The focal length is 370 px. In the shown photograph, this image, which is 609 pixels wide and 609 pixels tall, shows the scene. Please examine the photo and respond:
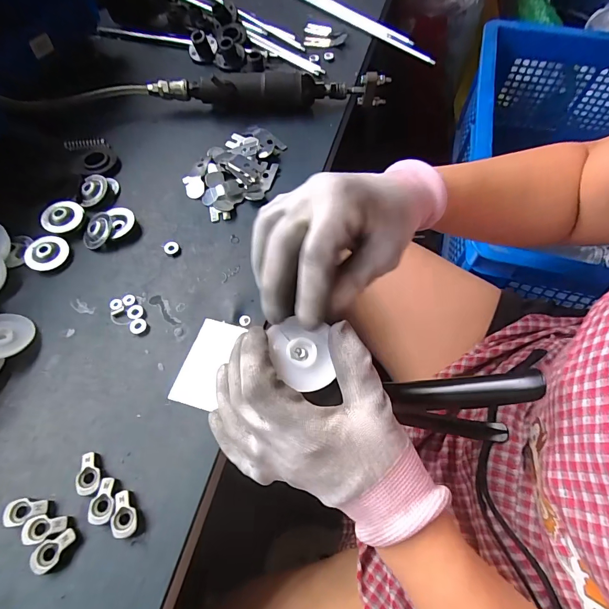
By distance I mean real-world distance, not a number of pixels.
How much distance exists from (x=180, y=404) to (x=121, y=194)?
0.848ft

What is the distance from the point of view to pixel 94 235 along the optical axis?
37.7cm

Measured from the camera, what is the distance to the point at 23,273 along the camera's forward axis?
1.195 ft

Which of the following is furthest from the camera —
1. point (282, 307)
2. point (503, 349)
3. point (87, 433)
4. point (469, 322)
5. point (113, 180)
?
point (469, 322)

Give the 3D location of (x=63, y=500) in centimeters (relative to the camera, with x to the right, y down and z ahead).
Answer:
(-17.4, 14.1, 26.8)

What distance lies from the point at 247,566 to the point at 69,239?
36.6cm

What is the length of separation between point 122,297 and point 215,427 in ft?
0.544

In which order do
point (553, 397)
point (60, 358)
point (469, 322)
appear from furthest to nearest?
point (469, 322) → point (60, 358) → point (553, 397)

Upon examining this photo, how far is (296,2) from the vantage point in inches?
25.91

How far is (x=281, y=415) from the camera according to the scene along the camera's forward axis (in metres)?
0.200

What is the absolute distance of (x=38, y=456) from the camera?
0.283 meters

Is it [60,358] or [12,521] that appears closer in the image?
[12,521]

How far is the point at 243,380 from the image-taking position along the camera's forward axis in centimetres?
20.6

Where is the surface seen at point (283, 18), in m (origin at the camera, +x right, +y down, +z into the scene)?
(-0.039, -0.526, 0.684)

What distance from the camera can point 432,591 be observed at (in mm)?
208

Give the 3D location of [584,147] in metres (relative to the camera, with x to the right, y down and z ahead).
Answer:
(0.245, -0.137, 0.325)

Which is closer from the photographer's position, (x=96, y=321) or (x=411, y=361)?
(x=96, y=321)

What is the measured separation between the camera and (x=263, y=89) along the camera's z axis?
44.8 cm

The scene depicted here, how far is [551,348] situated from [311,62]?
1.572ft

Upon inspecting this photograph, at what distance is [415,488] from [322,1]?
0.748 m

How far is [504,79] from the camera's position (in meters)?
0.760

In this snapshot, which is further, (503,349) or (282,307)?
(503,349)

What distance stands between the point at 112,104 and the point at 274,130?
20.5cm
